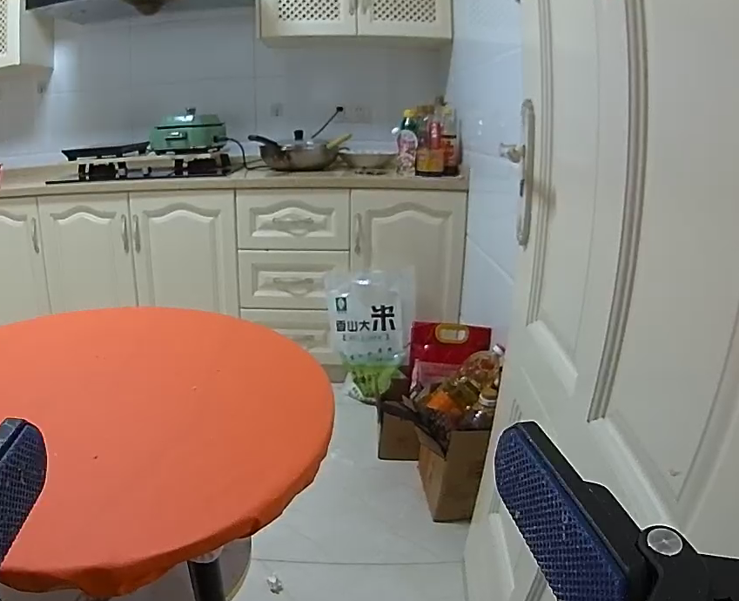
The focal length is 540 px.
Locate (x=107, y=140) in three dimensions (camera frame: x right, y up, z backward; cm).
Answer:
(-123.6, 76.8, -227.1)

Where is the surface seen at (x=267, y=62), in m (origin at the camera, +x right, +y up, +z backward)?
(-0.431, 1.074, -2.227)

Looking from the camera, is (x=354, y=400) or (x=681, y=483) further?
(x=354, y=400)

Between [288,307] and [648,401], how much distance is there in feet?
5.349

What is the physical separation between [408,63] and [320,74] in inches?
15.86

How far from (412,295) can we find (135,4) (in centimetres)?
168.6

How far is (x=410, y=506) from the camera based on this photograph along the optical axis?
4.745ft

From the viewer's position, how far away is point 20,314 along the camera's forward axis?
1945mm

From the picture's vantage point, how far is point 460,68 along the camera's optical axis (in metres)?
1.856

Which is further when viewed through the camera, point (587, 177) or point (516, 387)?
point (516, 387)

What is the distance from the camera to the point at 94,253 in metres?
1.899

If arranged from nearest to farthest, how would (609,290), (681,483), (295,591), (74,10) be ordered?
(681,483) < (609,290) < (295,591) < (74,10)

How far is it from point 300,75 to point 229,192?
764mm

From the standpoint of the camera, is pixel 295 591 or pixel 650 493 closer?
pixel 650 493

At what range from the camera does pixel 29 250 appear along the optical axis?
1.864 m

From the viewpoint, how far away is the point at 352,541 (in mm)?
1300

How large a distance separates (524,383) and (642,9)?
0.640 meters

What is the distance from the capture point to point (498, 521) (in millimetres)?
1028

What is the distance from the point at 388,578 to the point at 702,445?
3.253 feet

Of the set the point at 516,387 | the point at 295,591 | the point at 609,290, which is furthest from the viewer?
the point at 295,591

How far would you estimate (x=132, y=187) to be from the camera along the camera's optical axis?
72.25 inches

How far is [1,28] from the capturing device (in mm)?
1795

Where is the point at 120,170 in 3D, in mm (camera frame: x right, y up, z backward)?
(-995, 527, -1960)
